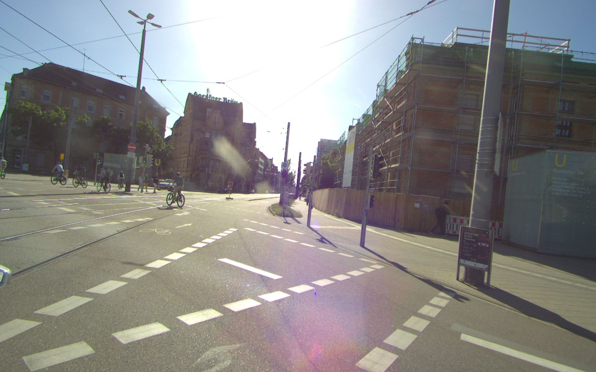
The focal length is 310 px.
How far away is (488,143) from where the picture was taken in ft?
22.9

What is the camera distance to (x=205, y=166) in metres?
75.0

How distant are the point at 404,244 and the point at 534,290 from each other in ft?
16.8

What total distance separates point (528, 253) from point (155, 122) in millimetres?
70327

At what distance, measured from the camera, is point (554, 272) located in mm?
8998

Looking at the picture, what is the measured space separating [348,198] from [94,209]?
1489 centimetres

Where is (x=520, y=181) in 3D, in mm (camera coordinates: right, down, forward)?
(10368, -598, 14363)

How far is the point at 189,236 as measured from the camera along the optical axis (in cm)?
843

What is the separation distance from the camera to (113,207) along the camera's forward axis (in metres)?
13.1

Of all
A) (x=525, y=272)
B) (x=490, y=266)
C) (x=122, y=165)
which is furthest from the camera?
(x=122, y=165)

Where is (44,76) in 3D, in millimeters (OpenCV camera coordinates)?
(-44839, -20018, 53840)

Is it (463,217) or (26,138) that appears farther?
(26,138)

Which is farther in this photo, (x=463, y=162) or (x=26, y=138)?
(x=26, y=138)

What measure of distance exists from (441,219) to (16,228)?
649 inches

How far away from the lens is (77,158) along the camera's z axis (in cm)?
5750

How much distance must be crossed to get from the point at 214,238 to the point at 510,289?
7370mm

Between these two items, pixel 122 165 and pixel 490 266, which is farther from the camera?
pixel 122 165

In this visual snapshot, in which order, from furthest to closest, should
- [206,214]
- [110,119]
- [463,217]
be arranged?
[110,119]
[463,217]
[206,214]

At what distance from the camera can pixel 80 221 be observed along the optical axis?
863 cm

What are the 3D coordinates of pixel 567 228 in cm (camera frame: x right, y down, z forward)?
(1090, 133, 1247)

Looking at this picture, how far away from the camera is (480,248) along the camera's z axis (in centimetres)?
693

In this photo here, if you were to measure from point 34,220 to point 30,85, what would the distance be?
61.6 metres

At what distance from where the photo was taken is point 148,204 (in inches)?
644
